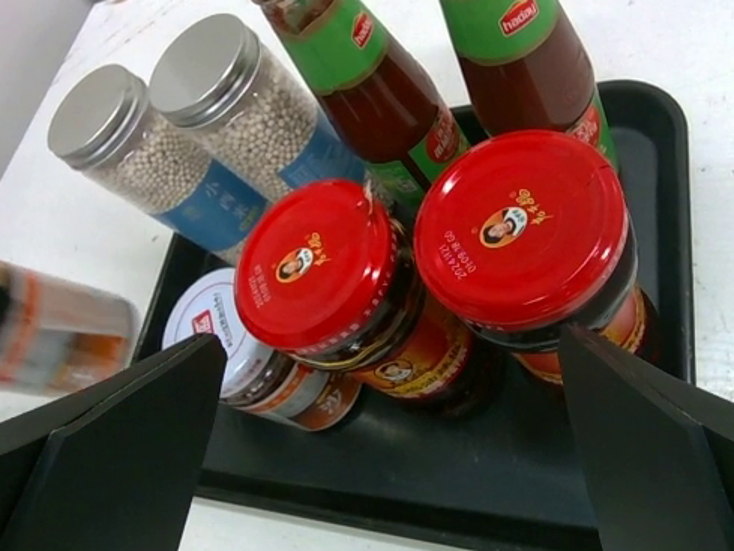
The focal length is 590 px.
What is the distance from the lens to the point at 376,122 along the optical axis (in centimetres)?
26.4

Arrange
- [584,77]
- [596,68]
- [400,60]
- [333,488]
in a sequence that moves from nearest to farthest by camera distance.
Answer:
[584,77], [400,60], [333,488], [596,68]

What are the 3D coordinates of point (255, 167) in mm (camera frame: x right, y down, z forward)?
(-56, -55, 301)

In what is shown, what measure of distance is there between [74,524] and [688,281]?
0.802 ft

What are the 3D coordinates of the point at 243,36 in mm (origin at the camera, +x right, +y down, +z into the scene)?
(-54, -106, 264)

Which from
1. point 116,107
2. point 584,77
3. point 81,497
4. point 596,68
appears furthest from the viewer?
point 596,68

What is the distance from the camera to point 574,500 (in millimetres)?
257

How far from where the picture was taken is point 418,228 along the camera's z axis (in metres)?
0.190

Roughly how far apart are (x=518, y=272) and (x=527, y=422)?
140mm

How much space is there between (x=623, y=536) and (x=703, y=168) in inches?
9.60

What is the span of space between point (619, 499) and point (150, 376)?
0.090m

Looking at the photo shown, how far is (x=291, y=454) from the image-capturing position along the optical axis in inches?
13.43

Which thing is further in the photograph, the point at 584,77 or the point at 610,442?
the point at 584,77

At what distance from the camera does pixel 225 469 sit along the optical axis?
0.360 metres

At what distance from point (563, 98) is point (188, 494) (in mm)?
192

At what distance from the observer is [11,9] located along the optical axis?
746mm

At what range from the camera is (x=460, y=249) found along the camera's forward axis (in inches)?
7.05

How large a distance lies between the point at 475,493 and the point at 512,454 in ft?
0.085

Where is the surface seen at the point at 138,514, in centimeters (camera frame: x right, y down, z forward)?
(-4.0, 4.2, 10.7)

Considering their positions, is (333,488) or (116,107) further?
(333,488)

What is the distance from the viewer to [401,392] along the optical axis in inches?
10.19

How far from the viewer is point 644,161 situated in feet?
0.993

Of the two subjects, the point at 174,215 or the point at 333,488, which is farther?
the point at 174,215
